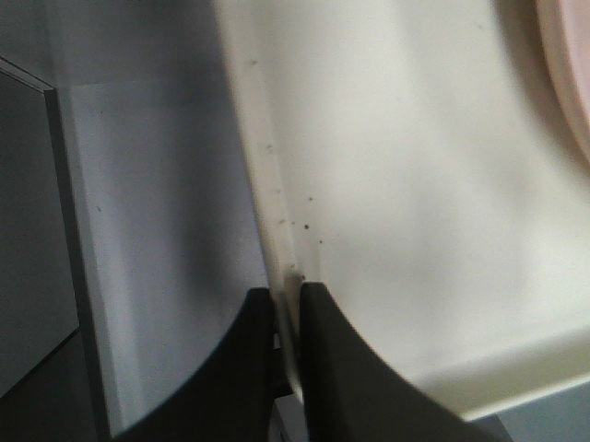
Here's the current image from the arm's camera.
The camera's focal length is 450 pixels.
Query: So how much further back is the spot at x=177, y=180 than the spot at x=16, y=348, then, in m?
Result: 0.336 meters
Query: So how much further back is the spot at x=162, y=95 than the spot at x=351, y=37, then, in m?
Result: 0.873 meters
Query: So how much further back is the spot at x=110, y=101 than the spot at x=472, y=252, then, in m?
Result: 0.857 meters
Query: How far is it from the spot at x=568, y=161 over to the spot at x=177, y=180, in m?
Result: 0.931 meters
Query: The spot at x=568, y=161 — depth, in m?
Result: 0.147 meters
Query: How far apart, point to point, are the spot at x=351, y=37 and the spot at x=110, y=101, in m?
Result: 0.970 meters
